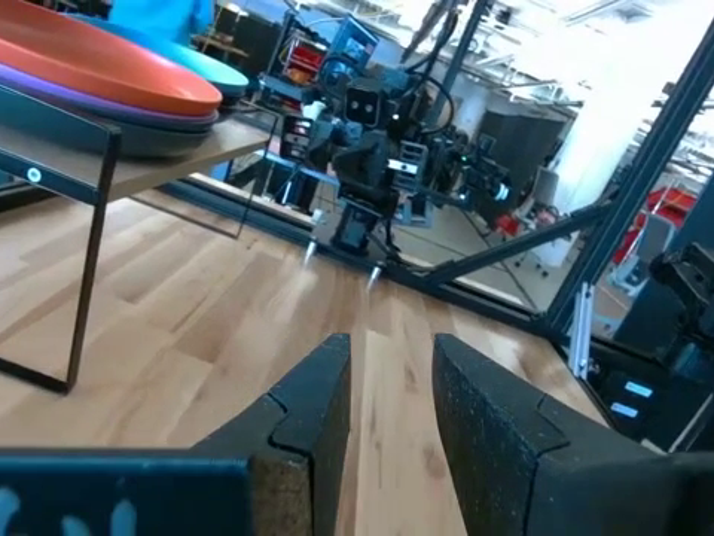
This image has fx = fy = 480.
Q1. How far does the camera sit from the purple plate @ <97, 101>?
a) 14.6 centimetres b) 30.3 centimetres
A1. b

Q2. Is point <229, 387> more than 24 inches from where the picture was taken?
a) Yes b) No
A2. b

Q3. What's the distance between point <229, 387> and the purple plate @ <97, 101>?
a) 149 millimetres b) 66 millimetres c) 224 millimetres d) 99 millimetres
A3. c

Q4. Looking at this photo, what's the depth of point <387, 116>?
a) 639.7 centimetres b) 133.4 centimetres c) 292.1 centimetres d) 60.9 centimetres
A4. d

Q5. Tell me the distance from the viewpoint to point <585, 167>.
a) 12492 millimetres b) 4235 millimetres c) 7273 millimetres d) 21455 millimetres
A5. b

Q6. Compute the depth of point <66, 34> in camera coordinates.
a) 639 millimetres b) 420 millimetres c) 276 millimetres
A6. b

